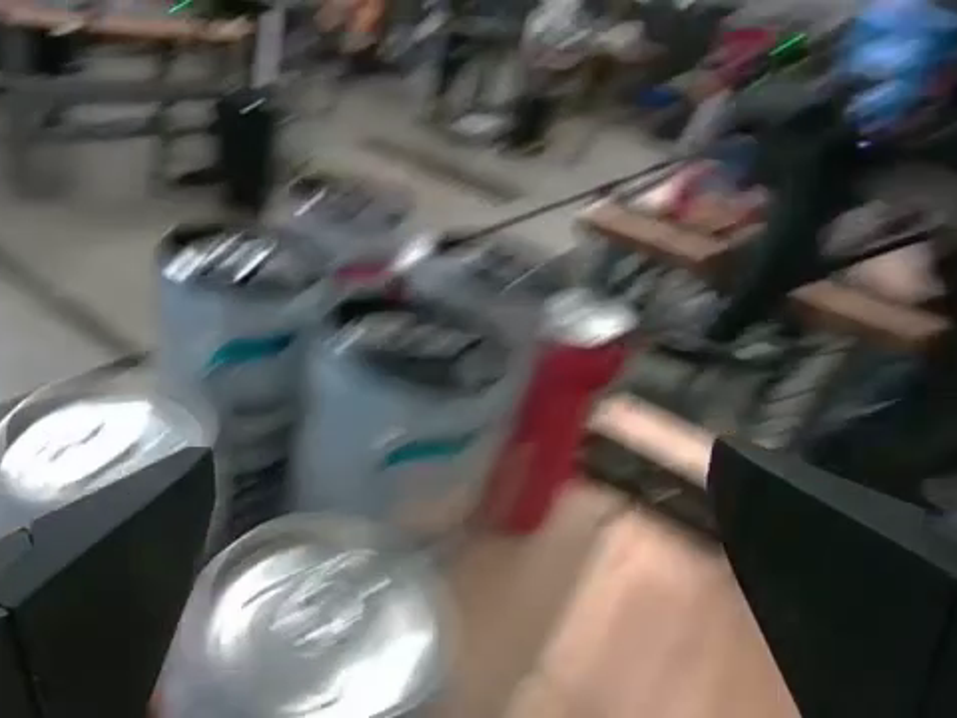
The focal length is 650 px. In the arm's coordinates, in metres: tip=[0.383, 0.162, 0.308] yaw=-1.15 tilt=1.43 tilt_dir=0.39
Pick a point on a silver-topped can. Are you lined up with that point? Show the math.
Silver-topped can: at (316, 617)
Spot straight below the gripper: (385, 684)
Gap right in the image ≈ -0.016 m
Gap up in the image ≈ 0.010 m
Image right, in the arm's axes = (cos(yaw), sin(yaw)) = (cos(-1.15), sin(-1.15)) = (0.408, -0.913)
Image up, in the arm's axes = (-sin(yaw), cos(yaw)) = (0.913, 0.408)
Move = gap right × image right + gap up × image up = -0.016 × (0.408, -0.913) + 0.010 × (0.913, 0.408) = (0.003, 0.019) m
Target = tip + move = (0.383, 0.162) + (0.003, 0.019) = (0.386, 0.181) m
Distance to move = √(0.003² + 0.019²) = 0.019 m
Lined up (within 0.02 m)? 0.019 < 0.02, so yes
